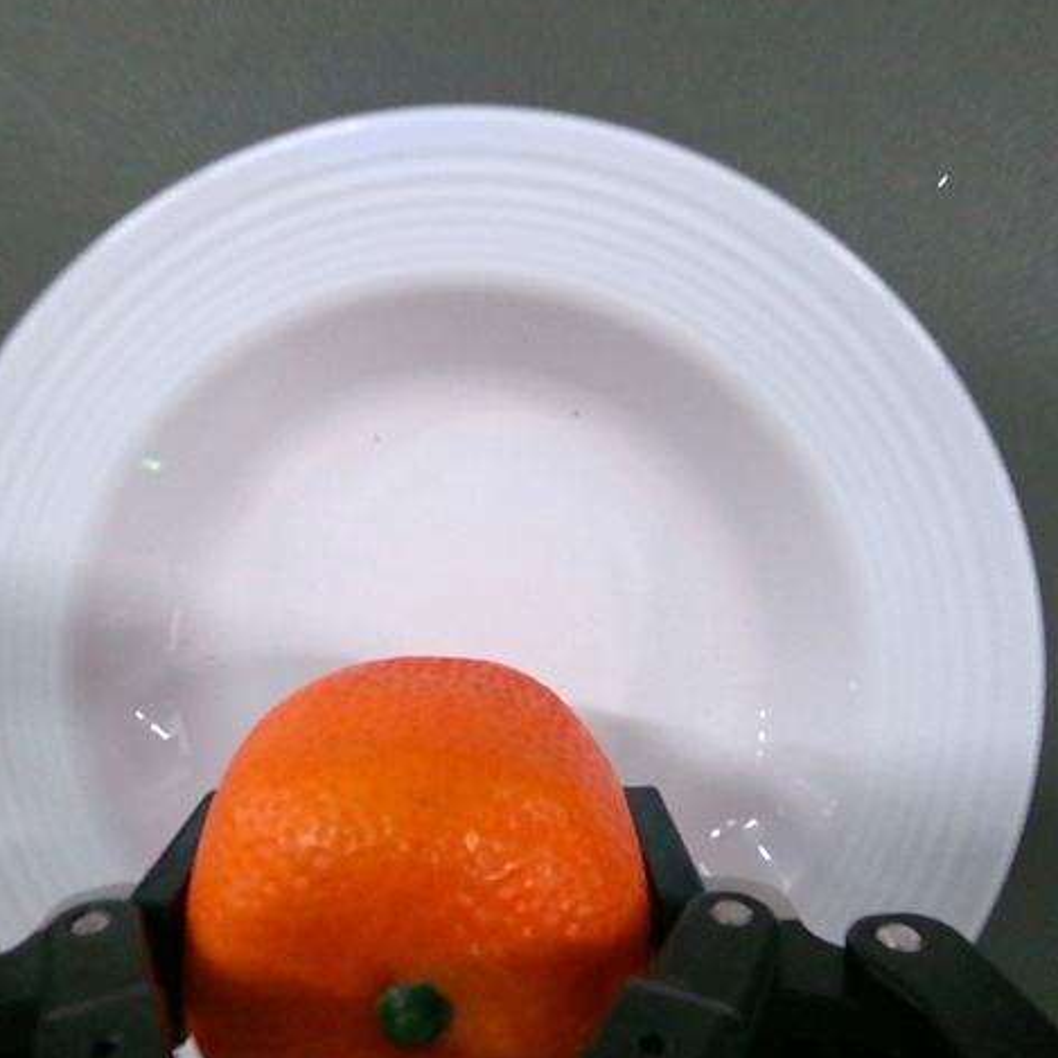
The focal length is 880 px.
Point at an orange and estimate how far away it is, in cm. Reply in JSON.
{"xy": [420, 874], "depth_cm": 10.6}
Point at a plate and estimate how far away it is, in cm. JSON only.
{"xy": [37, 549], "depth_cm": 17.7}
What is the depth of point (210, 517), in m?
0.191
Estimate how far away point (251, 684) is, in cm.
19.8
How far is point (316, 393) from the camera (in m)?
0.186
